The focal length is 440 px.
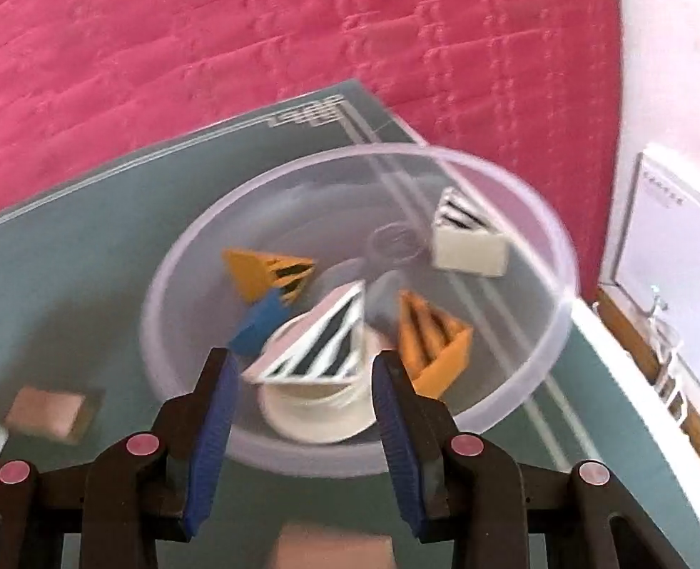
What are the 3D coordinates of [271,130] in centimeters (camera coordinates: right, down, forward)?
(-8.0, -16.0, 43.5)

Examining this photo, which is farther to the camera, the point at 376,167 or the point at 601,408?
the point at 376,167

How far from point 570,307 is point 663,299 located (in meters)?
0.762

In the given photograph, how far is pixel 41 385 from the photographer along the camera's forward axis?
233 millimetres

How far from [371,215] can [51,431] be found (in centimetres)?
24.1

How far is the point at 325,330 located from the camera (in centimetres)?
16.9

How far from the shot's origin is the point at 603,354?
0.624ft

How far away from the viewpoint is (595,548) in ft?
0.175

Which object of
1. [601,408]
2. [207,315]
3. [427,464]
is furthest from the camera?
[207,315]

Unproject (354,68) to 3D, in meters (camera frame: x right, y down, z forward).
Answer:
(0.010, -0.265, 0.499)

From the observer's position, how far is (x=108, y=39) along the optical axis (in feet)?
1.291

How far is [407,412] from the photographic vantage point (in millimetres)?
91

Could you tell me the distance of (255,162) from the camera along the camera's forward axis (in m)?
0.388

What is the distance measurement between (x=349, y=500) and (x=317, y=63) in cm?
47.9

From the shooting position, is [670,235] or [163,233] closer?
[163,233]

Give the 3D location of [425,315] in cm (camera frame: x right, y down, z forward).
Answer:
(3.3, 1.4, 18.9)

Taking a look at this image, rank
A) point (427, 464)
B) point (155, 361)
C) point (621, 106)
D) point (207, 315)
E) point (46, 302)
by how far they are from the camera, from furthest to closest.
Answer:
point (621, 106) > point (46, 302) > point (207, 315) > point (155, 361) > point (427, 464)

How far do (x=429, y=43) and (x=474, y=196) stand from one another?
1.125ft

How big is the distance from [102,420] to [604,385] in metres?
0.259

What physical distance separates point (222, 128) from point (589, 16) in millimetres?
578

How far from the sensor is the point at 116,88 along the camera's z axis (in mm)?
433

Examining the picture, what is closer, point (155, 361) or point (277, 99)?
point (155, 361)

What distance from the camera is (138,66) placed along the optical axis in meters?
0.426
